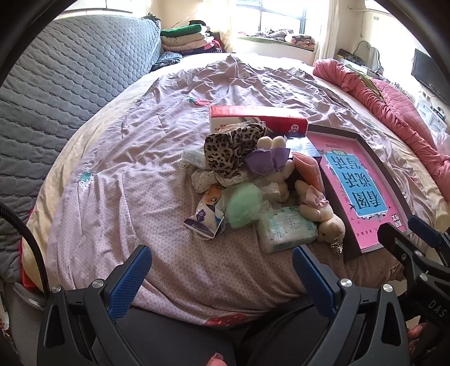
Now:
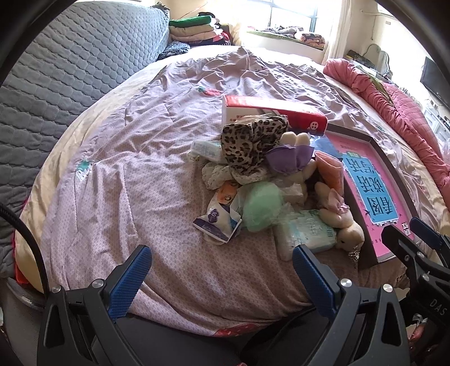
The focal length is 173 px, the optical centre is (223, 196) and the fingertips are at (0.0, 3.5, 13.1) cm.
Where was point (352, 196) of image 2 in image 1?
[333, 191]
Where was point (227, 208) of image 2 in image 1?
[213, 208]
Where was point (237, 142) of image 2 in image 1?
[219, 149]
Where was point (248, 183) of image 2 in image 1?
[231, 185]
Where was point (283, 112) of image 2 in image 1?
[264, 118]
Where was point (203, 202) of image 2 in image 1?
[192, 204]
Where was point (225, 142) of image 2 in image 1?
[208, 150]
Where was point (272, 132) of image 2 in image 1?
[250, 138]
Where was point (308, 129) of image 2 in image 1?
[290, 132]
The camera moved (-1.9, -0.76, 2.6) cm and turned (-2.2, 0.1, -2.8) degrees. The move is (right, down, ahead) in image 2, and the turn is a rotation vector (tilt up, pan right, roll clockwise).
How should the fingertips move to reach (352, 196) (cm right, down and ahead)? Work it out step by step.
Match in image 1: (333, 191)
Lens distortion: too large to triangulate
Depth by eye ≈ 20.0 cm
Right of the camera ≈ 18.7 cm
Down from the camera ≈ 0.0 cm
From the fingertips = (right, down, depth) - fingertips = (18.7, 0.0, 20.0) - (0.0, 3.5, 13.1) = (18.7, -3.5, 6.9) cm
Between the fingers? no
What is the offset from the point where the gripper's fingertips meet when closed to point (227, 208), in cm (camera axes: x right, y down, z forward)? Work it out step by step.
Match in image 1: (213, 208)
Lens distortion: small
Without the rotation = (213, 208) rotated by (2.2, -0.1, 2.8) degrees = (212, 201)
Parallax in x = 212 - 227 = -15 px
Pixels from centre = 212 - 223 = -11 px
Depth = (focal length × move right - pixels from centre × move ahead) / parallax = (173 × (-1.9) - (-11) × 2.6) / (-15) = (-328.7 - (-28.6)) / (-15) = -300.1 / (-15) = 20.0 cm
Right of the camera = (x - centre x) × depth / focal length = (227 - 223) × 20.0 / 173 = 0.5 cm
Down from the camera = (y - centre y) × depth / focal length = (208 - 196) × 20.0 / 173 = 1.4 cm
From the fingertips = (right, down, depth) - fingertips = (0.5, 1.4, 20.0) - (0.0, 3.5, 13.1) = (0.5, -2.1, 6.9) cm
Between the fingers? no
